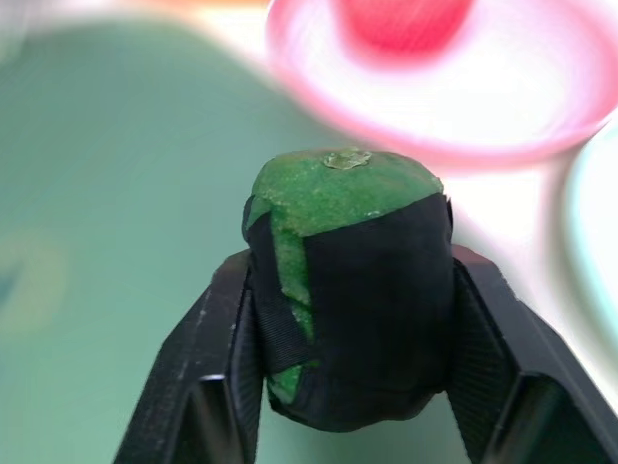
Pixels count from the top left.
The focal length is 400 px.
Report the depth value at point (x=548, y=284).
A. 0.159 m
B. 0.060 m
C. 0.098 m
A

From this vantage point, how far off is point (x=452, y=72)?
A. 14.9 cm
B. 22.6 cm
B

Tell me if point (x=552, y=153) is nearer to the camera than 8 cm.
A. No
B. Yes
A

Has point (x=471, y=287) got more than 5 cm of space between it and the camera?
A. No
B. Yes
B

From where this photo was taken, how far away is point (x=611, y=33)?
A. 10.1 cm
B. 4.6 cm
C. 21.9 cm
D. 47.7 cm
C

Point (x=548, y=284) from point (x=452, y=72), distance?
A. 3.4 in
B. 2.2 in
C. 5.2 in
C

